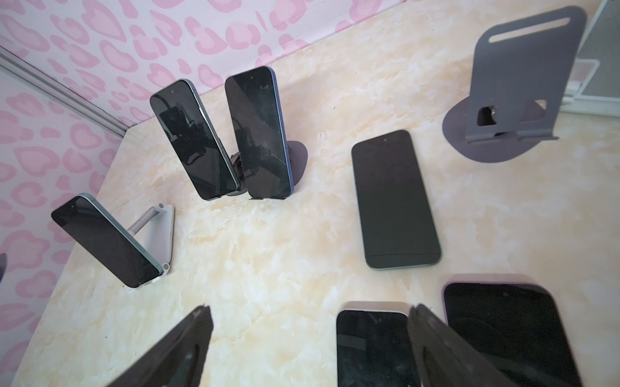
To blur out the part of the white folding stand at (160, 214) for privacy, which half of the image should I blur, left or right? Left.
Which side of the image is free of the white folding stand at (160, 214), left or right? Right.
